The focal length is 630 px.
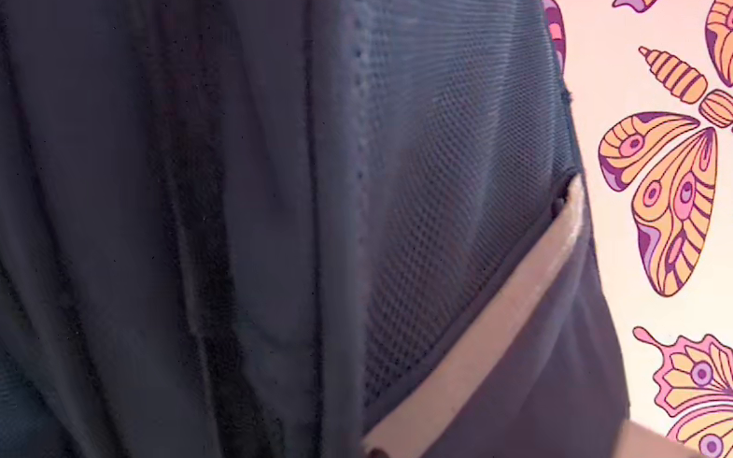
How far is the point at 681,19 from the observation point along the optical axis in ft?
2.133

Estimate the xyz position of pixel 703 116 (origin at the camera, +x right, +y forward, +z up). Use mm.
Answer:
(336, 646, 110)

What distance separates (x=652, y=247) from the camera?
2.187 feet

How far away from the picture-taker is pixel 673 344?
26.06 inches

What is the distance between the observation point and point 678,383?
662 millimetres

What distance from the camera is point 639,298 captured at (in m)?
0.671

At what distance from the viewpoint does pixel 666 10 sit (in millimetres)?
654

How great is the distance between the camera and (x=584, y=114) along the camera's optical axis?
684 mm

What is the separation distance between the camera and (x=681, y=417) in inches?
26.03

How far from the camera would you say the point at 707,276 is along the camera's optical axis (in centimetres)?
65.0
